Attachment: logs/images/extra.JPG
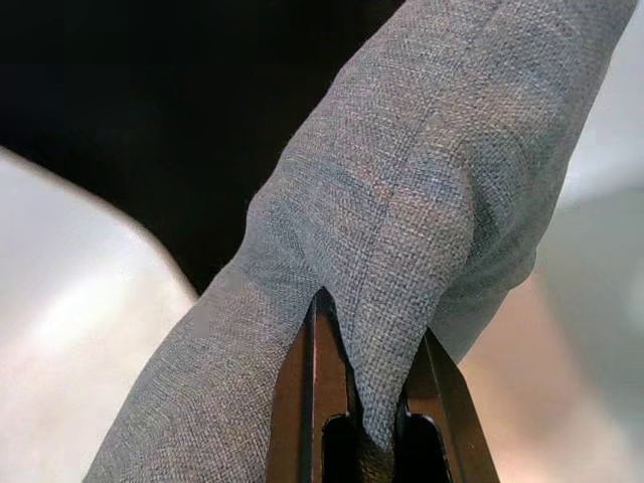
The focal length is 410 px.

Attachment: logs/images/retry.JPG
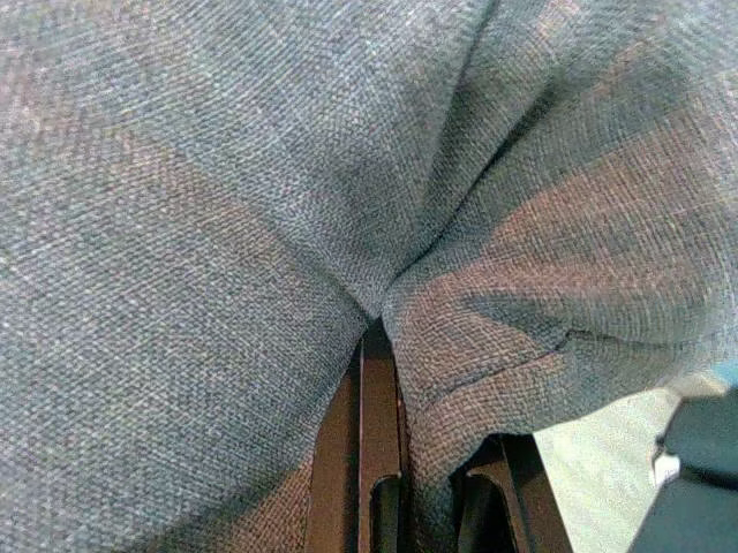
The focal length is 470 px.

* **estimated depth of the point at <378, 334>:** 89 millimetres
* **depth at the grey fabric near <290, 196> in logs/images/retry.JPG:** 72 millimetres
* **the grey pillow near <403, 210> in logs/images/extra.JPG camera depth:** 73 millimetres
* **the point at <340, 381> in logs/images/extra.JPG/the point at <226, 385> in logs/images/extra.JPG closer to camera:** the point at <340, 381> in logs/images/extra.JPG
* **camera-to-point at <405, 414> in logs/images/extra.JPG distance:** 67 millimetres
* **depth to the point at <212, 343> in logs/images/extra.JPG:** 118 millimetres
